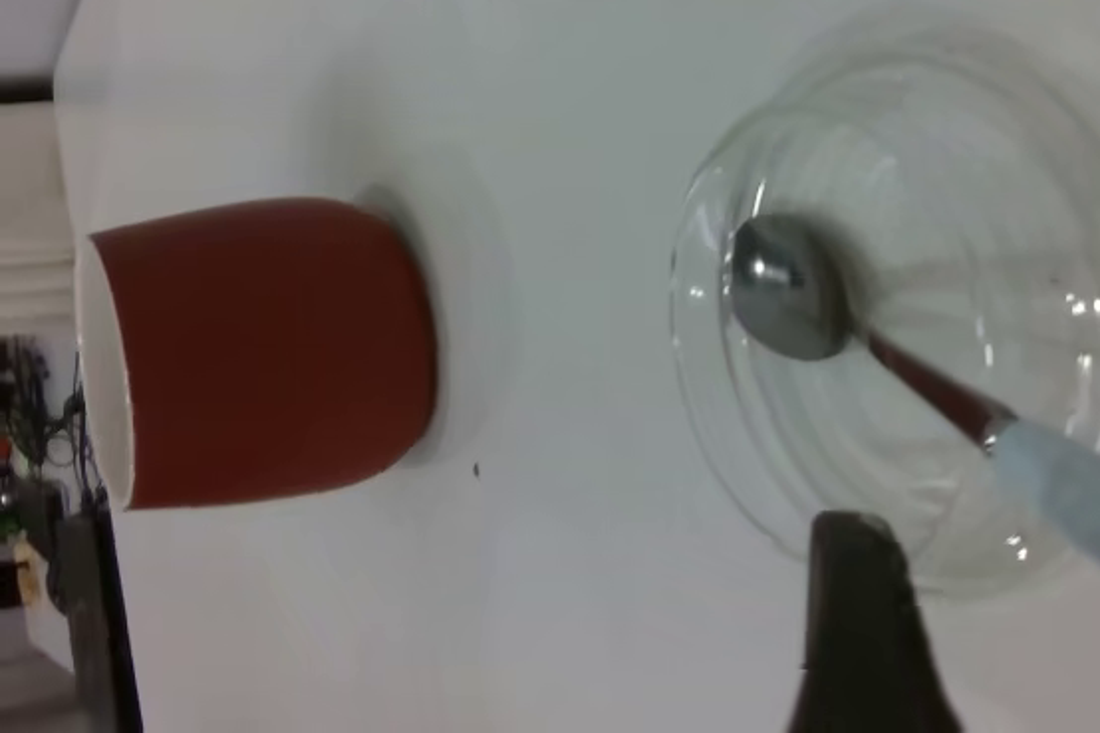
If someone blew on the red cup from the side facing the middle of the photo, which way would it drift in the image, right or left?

Left.

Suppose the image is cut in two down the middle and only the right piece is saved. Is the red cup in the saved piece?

No.

